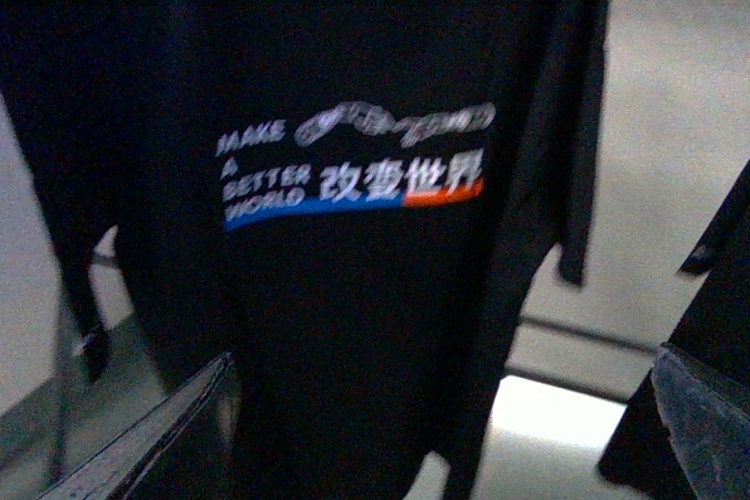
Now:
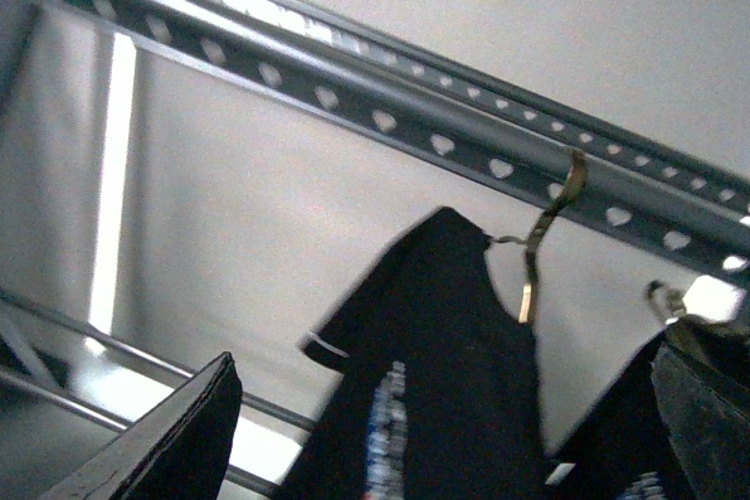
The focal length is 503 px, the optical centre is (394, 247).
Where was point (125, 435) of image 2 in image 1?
on the gripper
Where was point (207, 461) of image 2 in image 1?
on the gripper
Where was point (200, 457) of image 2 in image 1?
on the gripper
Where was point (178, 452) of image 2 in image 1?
on the gripper
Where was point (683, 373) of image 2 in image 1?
on the gripper
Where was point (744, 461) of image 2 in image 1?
on the gripper
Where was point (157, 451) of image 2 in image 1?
on the gripper
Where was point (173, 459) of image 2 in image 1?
on the gripper
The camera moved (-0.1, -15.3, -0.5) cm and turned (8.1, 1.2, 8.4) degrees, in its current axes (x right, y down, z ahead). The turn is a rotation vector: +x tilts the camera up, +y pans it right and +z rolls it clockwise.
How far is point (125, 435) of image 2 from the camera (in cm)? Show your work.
Match in image 1: it moves with the camera, so can't triangulate
Depth by eye: about 7.6 cm
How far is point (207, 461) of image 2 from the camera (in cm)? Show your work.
Match in image 1: it moves with the camera, so can't triangulate
Depth by eye: about 8.5 cm
